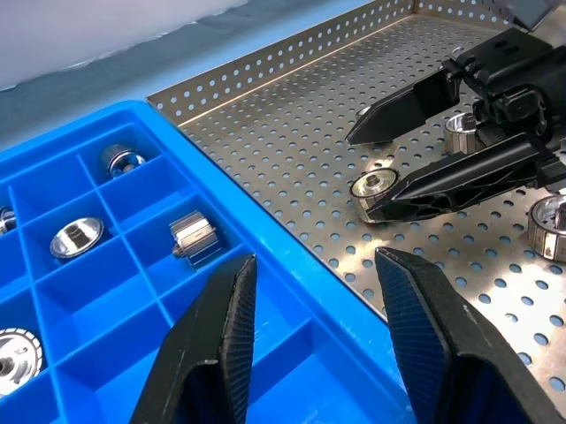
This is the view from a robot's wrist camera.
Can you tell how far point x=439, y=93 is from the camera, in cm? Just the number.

22.5

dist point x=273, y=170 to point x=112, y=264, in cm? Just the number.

15.7

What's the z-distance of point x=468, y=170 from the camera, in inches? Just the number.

6.9

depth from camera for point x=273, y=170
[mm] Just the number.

317

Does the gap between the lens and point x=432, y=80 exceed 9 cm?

Yes

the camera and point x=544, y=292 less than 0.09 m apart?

No

